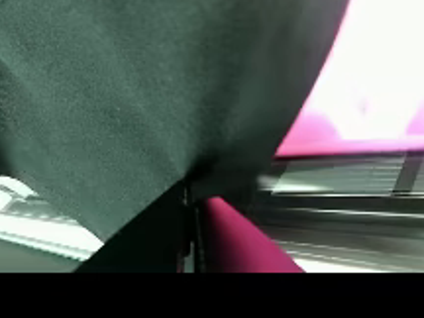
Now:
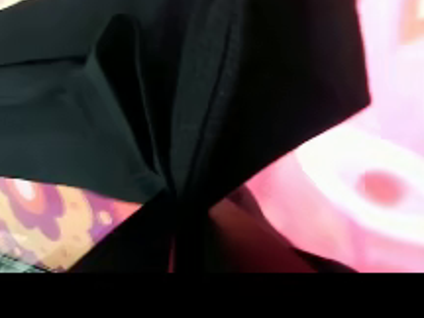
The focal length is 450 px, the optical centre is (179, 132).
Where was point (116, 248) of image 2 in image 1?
on the gripper
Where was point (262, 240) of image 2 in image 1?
on the gripper
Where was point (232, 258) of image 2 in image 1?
on the gripper
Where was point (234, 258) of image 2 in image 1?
on the gripper
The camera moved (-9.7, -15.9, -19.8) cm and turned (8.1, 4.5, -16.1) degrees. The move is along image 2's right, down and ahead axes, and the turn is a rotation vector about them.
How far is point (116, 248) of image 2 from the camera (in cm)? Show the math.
Same point in image 1: it moves with the camera, so can't triangulate
Depth by eye ~ 11.0 cm
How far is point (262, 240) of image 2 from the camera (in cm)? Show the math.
Same point in image 1: it moves with the camera, so can't triangulate
Depth by eye ~ 11.7 cm
